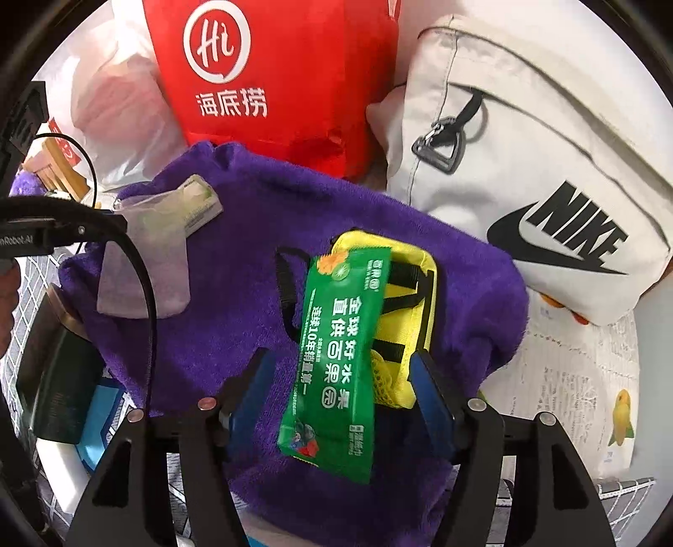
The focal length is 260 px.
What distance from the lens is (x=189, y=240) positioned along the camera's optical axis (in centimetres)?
20.4

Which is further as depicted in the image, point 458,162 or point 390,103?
point 390,103

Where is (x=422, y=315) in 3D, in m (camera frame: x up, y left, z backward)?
(-0.017, -0.047, -0.148)

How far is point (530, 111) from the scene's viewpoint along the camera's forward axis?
10.3cm

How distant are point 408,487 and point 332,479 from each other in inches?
1.55

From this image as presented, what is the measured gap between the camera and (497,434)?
0.187ft

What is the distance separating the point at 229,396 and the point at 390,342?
0.09 meters

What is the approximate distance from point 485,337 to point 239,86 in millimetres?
259

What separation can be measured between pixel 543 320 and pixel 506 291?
0.07m

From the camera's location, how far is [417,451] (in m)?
0.11

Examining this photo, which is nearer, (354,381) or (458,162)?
(354,381)

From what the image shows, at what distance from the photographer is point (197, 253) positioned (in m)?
0.20

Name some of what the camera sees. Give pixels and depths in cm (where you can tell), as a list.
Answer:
- white Nike bag (526, 168): 12.2 cm
- green snack packet (341, 358): 12.2 cm
- towel (236, 303): 17.5 cm
- mesh pouch (170, 273)

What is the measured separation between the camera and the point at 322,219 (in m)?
0.21

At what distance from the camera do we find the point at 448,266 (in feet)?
0.56

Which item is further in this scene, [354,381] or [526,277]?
[526,277]

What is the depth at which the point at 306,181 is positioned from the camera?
19.9 centimetres

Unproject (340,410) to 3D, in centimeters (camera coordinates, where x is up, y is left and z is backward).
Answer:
(-5.7, 0.1, -11.1)
